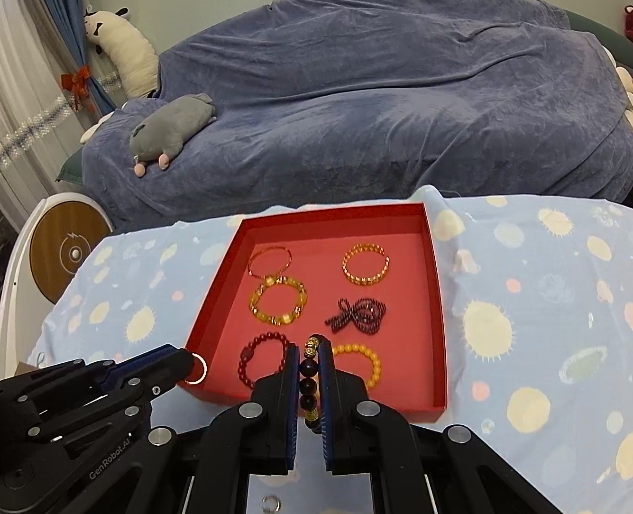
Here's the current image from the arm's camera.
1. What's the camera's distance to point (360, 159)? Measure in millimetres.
806 millimetres.
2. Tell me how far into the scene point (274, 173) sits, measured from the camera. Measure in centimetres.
88 centimetres.
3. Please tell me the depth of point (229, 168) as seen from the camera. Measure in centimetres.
90 centimetres.
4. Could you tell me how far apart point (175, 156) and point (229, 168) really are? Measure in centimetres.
27 centimetres.
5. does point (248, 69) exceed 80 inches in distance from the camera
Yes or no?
No.
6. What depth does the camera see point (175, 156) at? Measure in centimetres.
98 centimetres.
